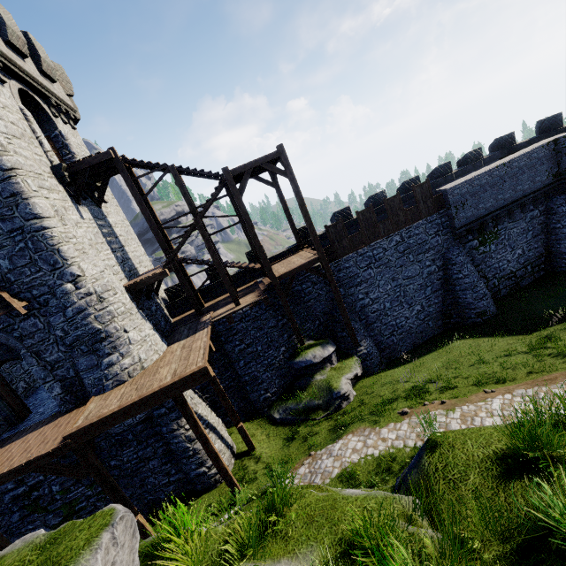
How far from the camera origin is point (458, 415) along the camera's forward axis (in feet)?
35.2

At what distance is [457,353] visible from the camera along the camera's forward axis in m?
16.3

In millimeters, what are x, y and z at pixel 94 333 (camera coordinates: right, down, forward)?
(-7662, 2064, 11484)

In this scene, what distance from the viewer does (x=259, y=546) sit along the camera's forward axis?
4.59 meters

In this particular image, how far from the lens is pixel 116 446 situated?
39.9ft

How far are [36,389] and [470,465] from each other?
21.3 meters

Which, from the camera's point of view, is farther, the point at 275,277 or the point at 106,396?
the point at 275,277

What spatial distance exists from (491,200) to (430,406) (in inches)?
547

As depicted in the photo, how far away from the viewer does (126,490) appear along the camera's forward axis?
40.2 ft

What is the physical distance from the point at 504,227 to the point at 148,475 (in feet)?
81.9

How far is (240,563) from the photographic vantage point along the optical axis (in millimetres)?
4395

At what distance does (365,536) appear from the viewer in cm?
425

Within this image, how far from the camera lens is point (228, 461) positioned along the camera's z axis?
1282 centimetres

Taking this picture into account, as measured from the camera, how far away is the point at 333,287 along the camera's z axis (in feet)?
52.6

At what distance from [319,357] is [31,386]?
16581 mm

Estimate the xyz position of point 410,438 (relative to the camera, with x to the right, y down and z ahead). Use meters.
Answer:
(4.79, 5.82, 10.62)

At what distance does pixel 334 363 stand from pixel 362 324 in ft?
11.3

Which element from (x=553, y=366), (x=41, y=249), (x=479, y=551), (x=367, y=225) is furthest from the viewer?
(x=367, y=225)

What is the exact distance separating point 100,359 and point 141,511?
7078 millimetres

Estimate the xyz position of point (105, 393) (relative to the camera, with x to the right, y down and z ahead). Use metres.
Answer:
(-7.14, 4.47, 11.39)

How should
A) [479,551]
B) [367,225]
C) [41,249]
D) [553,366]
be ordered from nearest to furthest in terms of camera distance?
1. [479,551]
2. [41,249]
3. [553,366]
4. [367,225]

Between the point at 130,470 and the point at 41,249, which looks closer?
the point at 41,249
